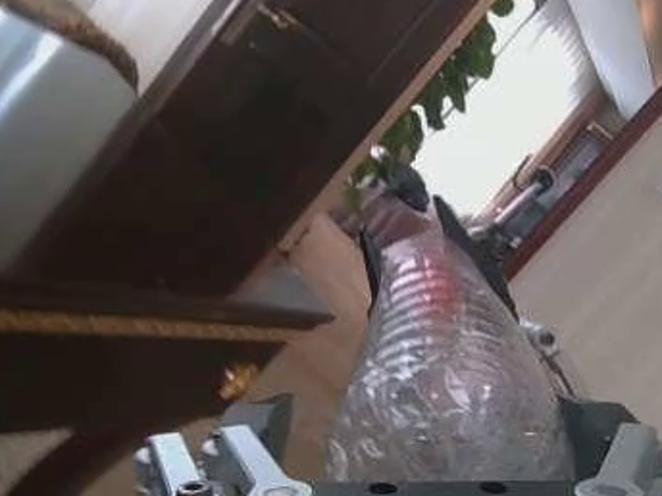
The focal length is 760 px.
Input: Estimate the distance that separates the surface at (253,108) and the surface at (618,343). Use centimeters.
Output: around 137.0 cm
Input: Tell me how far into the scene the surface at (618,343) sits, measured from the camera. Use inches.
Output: around 87.1 in
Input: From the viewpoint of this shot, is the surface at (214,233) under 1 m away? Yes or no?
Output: yes
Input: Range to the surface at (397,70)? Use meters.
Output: around 2.743 m
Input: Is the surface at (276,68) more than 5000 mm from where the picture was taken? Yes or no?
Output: no
